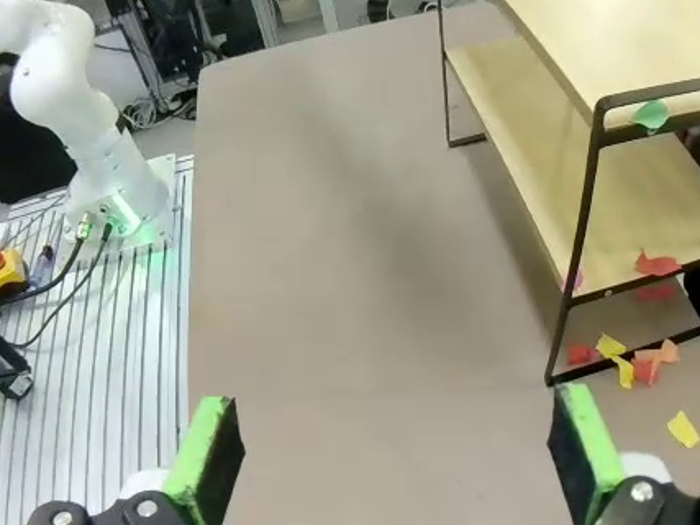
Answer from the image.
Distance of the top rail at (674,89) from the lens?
323 millimeters
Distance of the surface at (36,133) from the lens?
2153 millimeters
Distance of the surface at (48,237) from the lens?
1082 millimeters
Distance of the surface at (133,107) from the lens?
2513 millimeters
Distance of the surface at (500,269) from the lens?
696 millimeters
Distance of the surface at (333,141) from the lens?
893 millimeters
